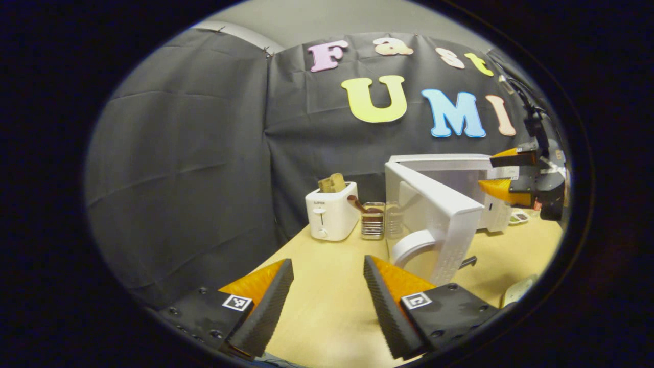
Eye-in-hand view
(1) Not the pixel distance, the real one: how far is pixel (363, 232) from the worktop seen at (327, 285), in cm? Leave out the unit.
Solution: 25.8
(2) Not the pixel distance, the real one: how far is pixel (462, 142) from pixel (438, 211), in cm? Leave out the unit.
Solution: 85.4
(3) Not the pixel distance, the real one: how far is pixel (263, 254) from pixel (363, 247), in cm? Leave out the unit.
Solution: 61.6
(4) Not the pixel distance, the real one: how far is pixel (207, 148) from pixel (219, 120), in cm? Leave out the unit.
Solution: 17.6
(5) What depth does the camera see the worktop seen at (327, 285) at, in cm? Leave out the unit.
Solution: 31.9
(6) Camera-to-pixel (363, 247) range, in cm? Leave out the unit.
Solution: 47.9
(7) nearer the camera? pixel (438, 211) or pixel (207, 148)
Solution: pixel (438, 211)
